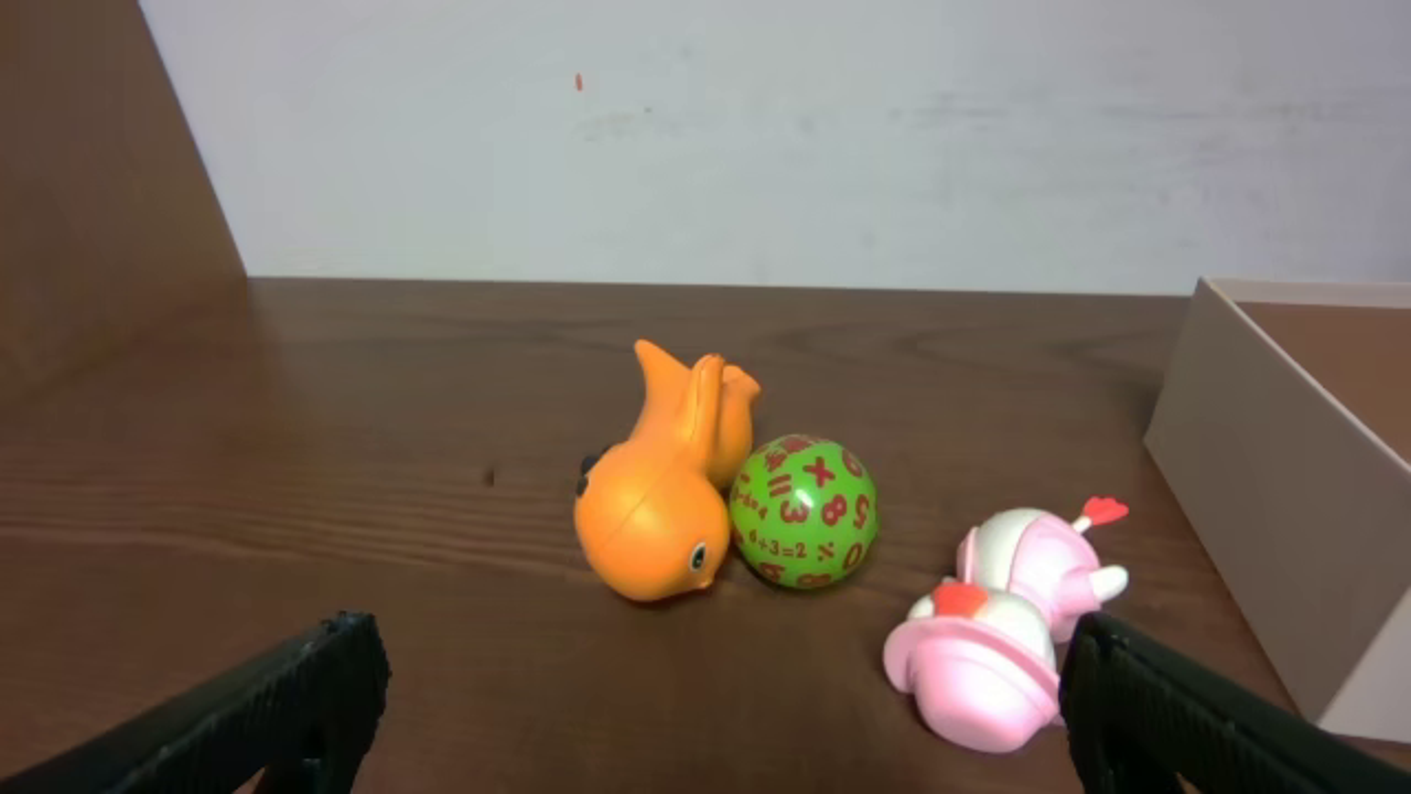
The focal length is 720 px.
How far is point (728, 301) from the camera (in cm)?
60.9
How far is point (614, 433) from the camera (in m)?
0.446
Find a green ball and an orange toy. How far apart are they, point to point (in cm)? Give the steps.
Green ball: pixel (801, 492), depth ≈ 29.6 cm
Orange toy: pixel (649, 510), depth ≈ 29.5 cm
Offset in the image plane ≈ 6.3 cm
Depth offset = 29.6 − 29.5 = 0.1 cm
Distance = √(offset in the image plane² + depth offset²) = √(6.3² + 0.1²) = 6.3 cm
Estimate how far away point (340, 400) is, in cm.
49.4
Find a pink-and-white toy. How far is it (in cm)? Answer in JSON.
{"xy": [966, 658], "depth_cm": 24.4}
